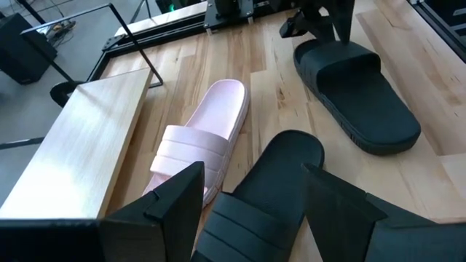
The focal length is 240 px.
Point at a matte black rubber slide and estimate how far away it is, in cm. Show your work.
Position in the image: (337, 66)
Edge pixels: (332, 115), (381, 74)
Apparent size = √((381 − 332)² + (115 − 74)²) = 64 px
True size ≈ 9.2 cm
Distance = focal length × true size / apparent size = 240 × 9.2 / 64 = 34.5 cm
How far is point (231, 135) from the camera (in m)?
0.353
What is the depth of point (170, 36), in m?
0.634
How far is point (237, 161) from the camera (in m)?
0.355
